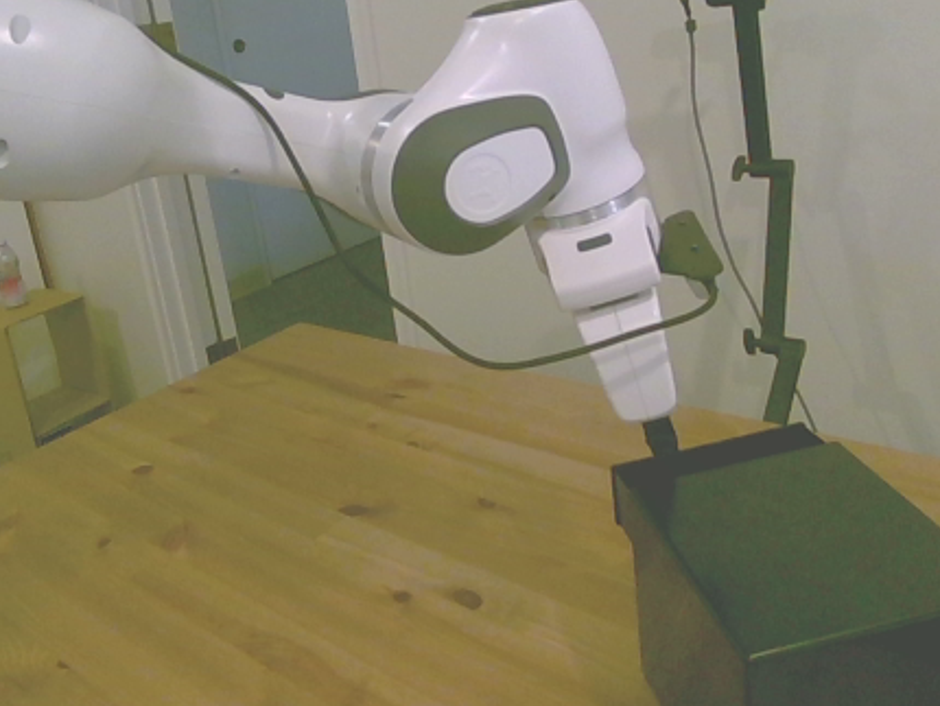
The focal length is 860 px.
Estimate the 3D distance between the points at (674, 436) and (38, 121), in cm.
46.8
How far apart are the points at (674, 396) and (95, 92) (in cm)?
35.8
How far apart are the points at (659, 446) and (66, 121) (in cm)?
45.8
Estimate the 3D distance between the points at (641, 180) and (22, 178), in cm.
35.3
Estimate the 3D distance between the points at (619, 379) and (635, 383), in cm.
0.9
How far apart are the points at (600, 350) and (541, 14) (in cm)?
20.0
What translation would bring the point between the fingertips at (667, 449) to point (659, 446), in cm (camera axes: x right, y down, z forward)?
-0.9, -0.4, -1.0
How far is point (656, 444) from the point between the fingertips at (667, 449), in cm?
1.7
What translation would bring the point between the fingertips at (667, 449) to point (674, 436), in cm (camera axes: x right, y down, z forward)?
0.0, -1.4, -1.6
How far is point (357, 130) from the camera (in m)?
0.547
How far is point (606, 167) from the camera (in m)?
0.529
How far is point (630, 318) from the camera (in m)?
0.504
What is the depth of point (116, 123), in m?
0.408
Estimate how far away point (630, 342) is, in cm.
50.3
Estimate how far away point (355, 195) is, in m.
0.544
